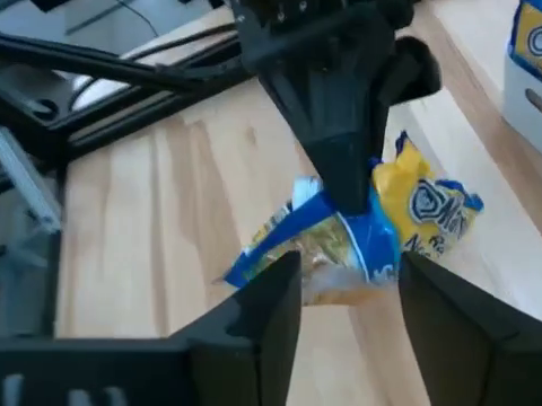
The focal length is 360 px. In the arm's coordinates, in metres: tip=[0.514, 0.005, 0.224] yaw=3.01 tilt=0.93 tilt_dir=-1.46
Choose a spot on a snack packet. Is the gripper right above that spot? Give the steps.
Snack packet: at (349, 246)
Going straight down, the gripper lands at: (413, 361)
Error right in the image ≈ -0.008 m
Error up in the image ≈ 0.023 m
Image right, in the arm's axes = (cos(yaw), sin(yaw)) = (cos(3.01), sin(3.01)) = (-0.991, 0.131)
Image up, in the arm's axes = (-sin(yaw), cos(yaw)) = (-0.131, -0.991)
Move = error right × image right + error up × image up = -0.008 × (-0.991, 0.131) + 0.023 × (-0.131, -0.991) = (0.005, -0.024) m
Target = tip + move = (0.514, 0.005) + (0.005, -0.024) = (0.519, -0.019) m
Length of the move = √(0.005² + (-0.024)²) = 0.025 m
Lined up (within 0.02 m)? 0.025 ≥ 0.02, so no
